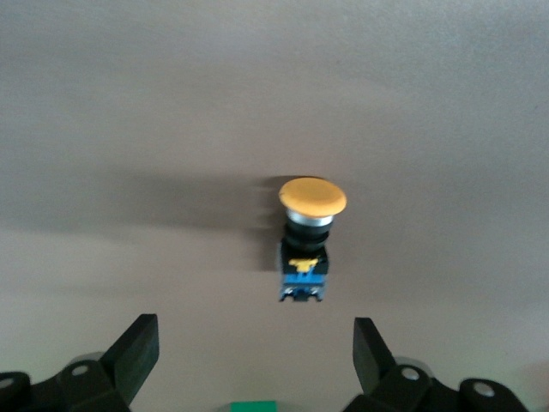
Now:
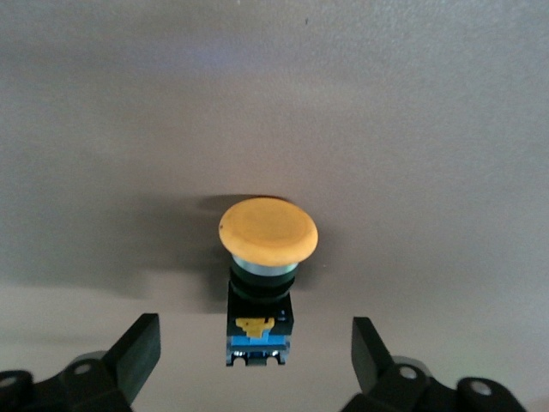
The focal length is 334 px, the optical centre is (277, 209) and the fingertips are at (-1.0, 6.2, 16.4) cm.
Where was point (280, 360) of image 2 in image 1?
[318, 298]
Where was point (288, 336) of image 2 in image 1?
[325, 275]
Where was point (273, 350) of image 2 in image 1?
[313, 288]
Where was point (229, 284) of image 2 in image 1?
[282, 239]
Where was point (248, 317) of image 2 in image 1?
[298, 258]
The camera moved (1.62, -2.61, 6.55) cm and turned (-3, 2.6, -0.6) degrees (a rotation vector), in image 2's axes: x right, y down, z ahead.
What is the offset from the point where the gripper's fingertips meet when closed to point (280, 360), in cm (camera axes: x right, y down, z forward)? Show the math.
Match in image 1: (318, 298)
Lens distortion: small
With the camera's turn undone = (318, 298) rotated by (3, -2.6, 0.6) degrees = (301, 279)
Parallax in y = 279 − 360 = -81 px
Pixels from centre = 279 − 209 = 70 px
Depth = (focal length × move down − pixels from centre × move ahead) / parallax = (334 × (-2.61) − 70 × 6.55) / (-81) = (-871.74 − 458.5) / (-81) = -1330.24 / (-81) = 16.4 cm
Right of the camera = (x − centre x) × depth / focal length = (280 − 277) × 16.4 / 334 = 0.1 cm
Down from the camera = (y − centre y) × depth / focal length = (360 − 209) × 16.4 / 334 = 7.4 cm
Offset = (right, down, depth) − fingertips = (0.1, 7.4, 16.4) − (-1.0, 6.2, 16.4) = (1.1, 1.2, 0.0) cm
Between the fingers? maybe
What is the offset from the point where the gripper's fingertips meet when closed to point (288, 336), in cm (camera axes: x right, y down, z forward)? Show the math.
Match in image 1: (325, 275)
Lens distortion: small
With the camera's turn undone = (325, 275) rotated by (3, -2.6, 0.6) degrees = (309, 257)
Parallax in y = 257 − 336 = -79 px
Pixels from centre = 257 − 209 = 48 px
Depth = (focal length × move down − pixels from centre × move ahead) / parallax = (334 × (-2.61) − 48 × 6.55) / (-79) = (-871.74 − 314.4) / (-79) = -1186.14 / (-79) = 15.0 cm
Right of the camera = (x − centre x) × depth / focal length = (288 − 277) × 15.0 / 334 = 0.5 cm
Down from the camera = (y − centre y) × depth / focal length = (336 − 209) × 15.0 / 334 = 5.7 cm
Offset = (right, down, depth) − fingertips = (0.5, 5.7, 15.0) − (-1.0, 6.2, 16.4) = (1.5, -0.5, -1.4) cm
Between the fingers? yes
